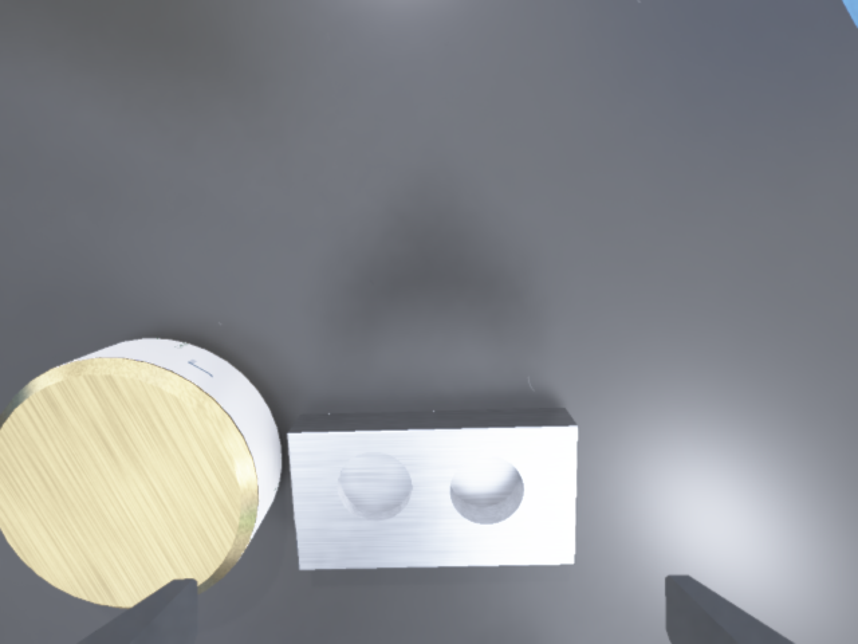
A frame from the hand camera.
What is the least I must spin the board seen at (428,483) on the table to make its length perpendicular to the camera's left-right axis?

86°

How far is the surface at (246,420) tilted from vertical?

0°

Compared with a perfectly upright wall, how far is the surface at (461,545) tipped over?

90°

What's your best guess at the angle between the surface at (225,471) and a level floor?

0°

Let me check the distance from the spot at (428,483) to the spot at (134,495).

0.09 m

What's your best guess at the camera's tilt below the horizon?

79°

